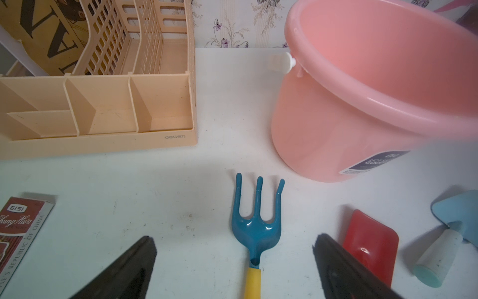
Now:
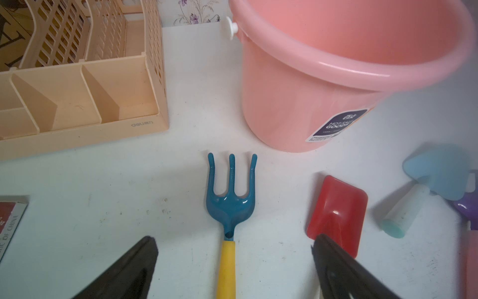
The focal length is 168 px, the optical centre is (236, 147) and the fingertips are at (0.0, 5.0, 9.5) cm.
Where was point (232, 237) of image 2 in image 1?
[258, 264]
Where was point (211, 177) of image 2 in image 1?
[237, 197]
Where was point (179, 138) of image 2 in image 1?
[206, 154]
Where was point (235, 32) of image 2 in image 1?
[293, 66]
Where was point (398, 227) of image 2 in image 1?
[435, 275]
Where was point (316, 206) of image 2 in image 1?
[344, 241]
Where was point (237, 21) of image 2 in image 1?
[295, 57]
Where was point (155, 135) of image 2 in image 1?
[184, 148]
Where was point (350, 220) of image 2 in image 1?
[380, 261]
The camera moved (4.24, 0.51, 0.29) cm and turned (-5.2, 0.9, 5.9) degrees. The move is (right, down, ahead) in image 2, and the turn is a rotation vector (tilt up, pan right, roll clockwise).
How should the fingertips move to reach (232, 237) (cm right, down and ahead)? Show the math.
Match in image 1: (258, 264)
Lens distortion: small
Without the rotation = (258, 264) rotated by (5.2, -0.9, -5.9) degrees = (265, 240)
Parallax in x = 265 - 232 = 33 px
Pixels from centre = 265 - 236 = 29 px
Depth = (focal length * move right - pixels from centre * move ahead) / parallax = (168 * 4.24 - 29 * 0.29) / 33 = (712.32 - 8.41) / 33 = 703.91 / 33 = 21.3 cm
Right of the camera ≈ -0.5 cm
Down from the camera ≈ 10.7 cm
From the fingertips = (right, down, depth) - fingertips = (-0.5, 10.7, 21.3) - (0.0, 5.0, 9.5) = (-0.5, 5.7, 11.8) cm
If I closed now, would that point be between the fingertips? no
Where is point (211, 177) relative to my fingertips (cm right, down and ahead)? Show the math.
Match in image 1: (237, 197)
Lens distortion: small
Without the rotation = (237, 197) rotated by (5.2, -0.9, -5.9) degrees = (239, 181)
Parallax in x = 239 - 211 = 28 px
Pixels from centre = 239 - 236 = 3 px
Depth = (focal length * move right - pixels from centre * move ahead) / parallax = (168 * 4.24 - 3 * 0.29) / 28 = (712.32 - 0.87) / 28 = 711.45 / 28 = 25.4 cm
Right of the camera ≈ -3.8 cm
Down from the camera ≈ 4.2 cm
From the fingertips = (right, down, depth) - fingertips = (-3.8, 4.2, 25.4) - (0.0, 5.0, 9.5) = (-3.8, -0.8, 15.9) cm
If I closed now, would that point be between the fingertips? no
